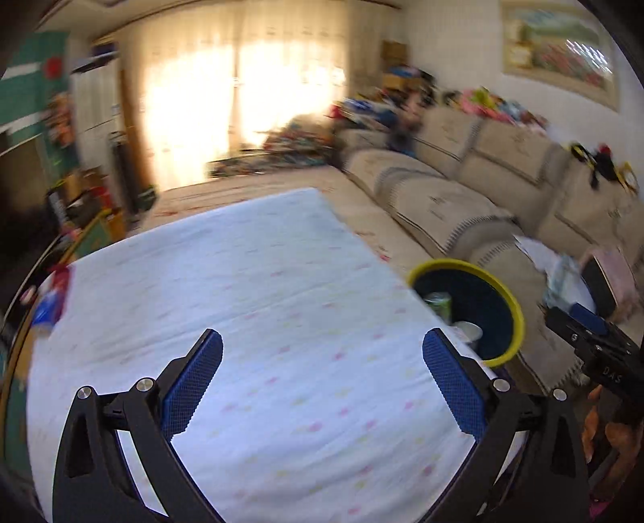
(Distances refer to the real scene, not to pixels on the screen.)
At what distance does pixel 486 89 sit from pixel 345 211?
5.070 feet

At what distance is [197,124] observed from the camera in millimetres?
2097

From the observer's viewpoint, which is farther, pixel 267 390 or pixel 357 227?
pixel 357 227

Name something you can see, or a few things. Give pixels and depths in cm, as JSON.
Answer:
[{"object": "white tablecloth", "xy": [262, 302], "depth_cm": 27.0}]

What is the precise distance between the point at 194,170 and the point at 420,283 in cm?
274.0

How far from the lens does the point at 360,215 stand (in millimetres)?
1544

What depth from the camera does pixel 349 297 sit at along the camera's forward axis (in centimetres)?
27.8

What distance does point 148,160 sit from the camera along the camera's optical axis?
2.079 metres

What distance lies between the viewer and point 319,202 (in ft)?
1.420

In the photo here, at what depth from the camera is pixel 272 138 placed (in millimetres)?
2443

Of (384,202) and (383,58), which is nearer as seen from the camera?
(384,202)

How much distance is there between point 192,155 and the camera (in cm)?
226.7

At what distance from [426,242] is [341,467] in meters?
1.184

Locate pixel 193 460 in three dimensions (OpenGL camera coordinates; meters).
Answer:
(-0.100, -0.155, -0.131)

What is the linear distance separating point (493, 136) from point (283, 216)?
1.611m

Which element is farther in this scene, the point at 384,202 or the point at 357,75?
the point at 357,75

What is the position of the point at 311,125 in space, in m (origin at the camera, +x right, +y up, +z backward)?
(-0.092, 1.574, -2.466)

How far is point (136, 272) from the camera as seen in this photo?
30.0 centimetres
